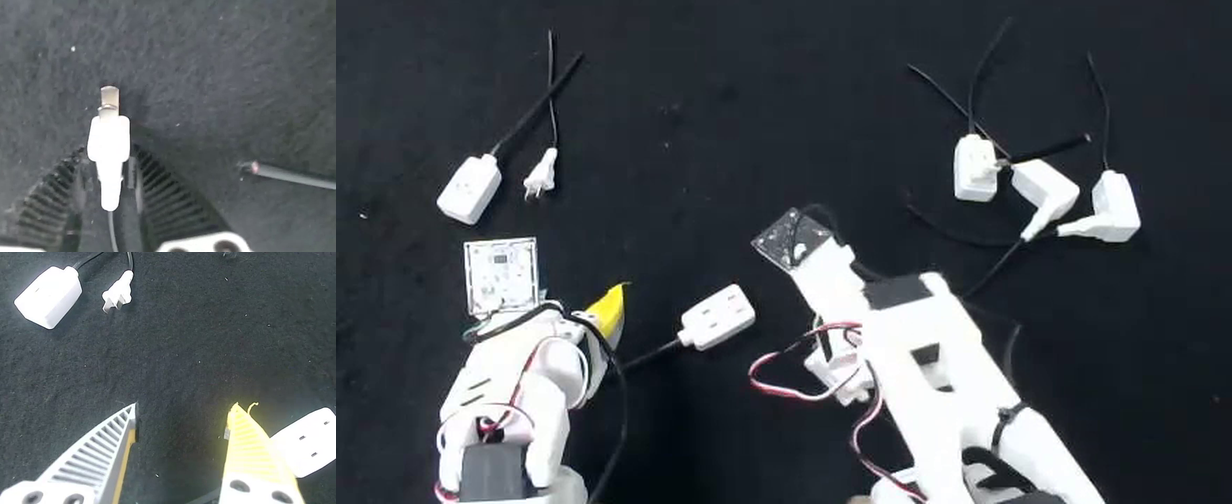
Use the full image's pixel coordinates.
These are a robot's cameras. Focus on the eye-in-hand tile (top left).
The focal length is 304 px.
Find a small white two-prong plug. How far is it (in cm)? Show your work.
Pixel: (109, 140)
Edge pixels: (87, 148), (129, 148)
Size in pixels = 129 - 87 = 42 px
Physical size ≈ 1.6 cm
Distance from the camera = focal length × physical size / size in pixels = 304 × 1.6 / 42 = 11.6 cm
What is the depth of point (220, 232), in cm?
8.3
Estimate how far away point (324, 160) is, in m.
0.125
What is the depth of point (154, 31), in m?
0.105
